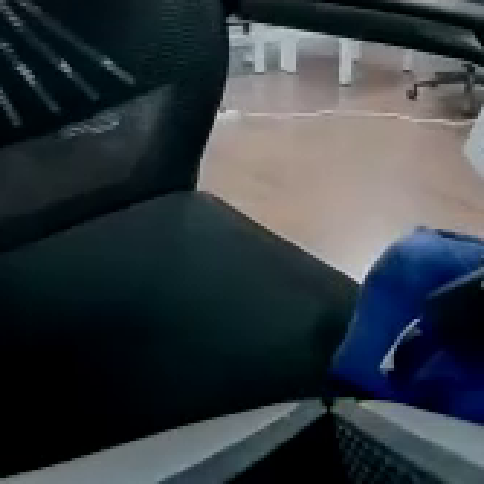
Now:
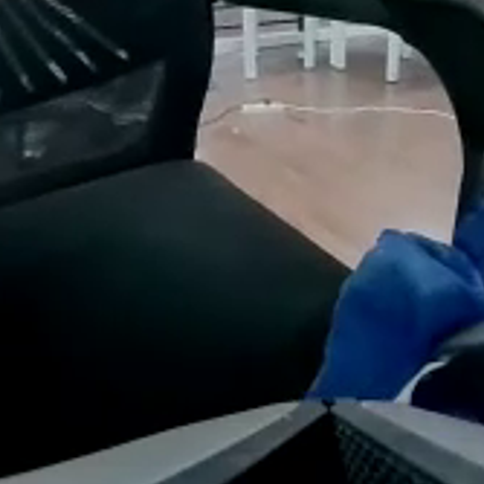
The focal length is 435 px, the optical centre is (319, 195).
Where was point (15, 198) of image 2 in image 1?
out of view
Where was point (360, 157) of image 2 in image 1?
[324, 164]
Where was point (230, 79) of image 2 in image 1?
hidden
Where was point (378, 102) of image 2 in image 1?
[333, 106]
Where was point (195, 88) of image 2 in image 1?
[206, 113]
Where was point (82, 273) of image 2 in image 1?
[107, 345]
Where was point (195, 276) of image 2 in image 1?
[244, 338]
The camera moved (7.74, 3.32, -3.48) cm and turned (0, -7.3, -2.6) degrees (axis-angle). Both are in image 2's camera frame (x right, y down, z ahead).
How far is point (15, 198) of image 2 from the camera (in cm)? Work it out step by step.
Same point in image 1: out of view, so can't triangulate
Depth ≈ 40.4 cm
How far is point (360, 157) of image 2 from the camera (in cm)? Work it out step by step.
Same point in image 1: (324, 164)
Lens distortion: small
Without the rotation = (324, 164) rotated by (0, 7.3, 2.6) degrees = (381, 165)
Disparity in x = 381 - 360 = 21 px
Pixels from centre = 381 - 319 = 62 px
Depth = (focal length · move right - pixels from centre · move ahead) / disparity = (435 · 7.74 - 62 · (-3.48)) / 21 = (3366.9 - (-215.76)) / 21 = 3582.66 / 21 = 170.6 cm
